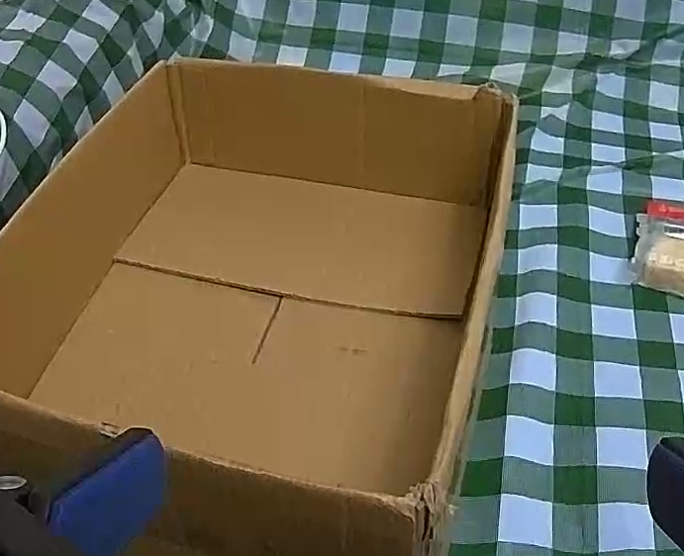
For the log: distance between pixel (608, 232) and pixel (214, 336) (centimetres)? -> Roughly 32.3cm
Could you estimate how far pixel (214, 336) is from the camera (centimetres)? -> Roughly 47.9cm
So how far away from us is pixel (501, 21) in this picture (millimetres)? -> Roughly 746mm
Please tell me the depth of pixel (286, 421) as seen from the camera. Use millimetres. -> Roughly 427mm
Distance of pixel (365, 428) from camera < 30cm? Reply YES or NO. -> NO
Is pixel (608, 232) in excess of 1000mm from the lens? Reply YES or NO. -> NO
